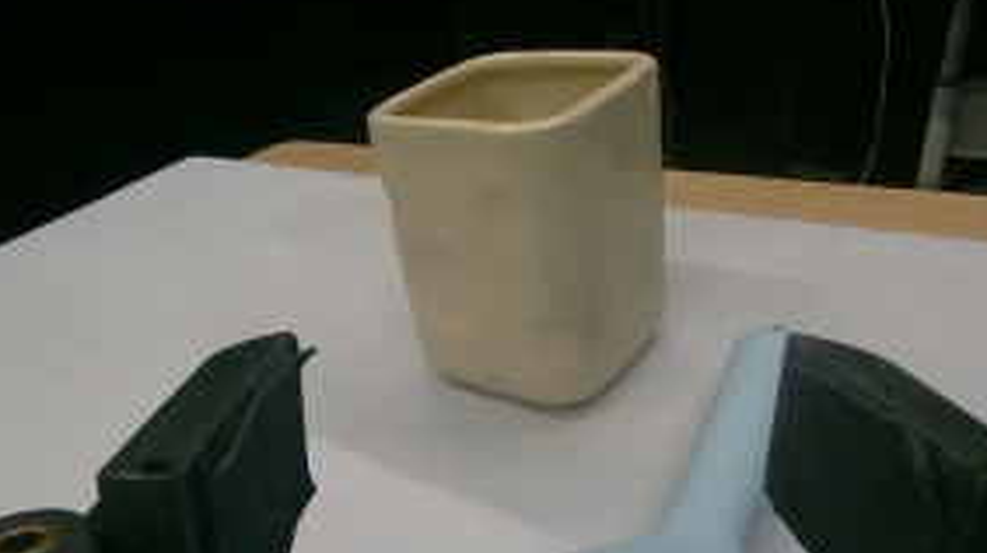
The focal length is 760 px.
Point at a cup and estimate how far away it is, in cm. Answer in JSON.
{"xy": [512, 141], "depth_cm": 21.6}
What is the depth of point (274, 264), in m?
0.427
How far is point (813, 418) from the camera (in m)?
0.094
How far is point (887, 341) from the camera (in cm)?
28.2
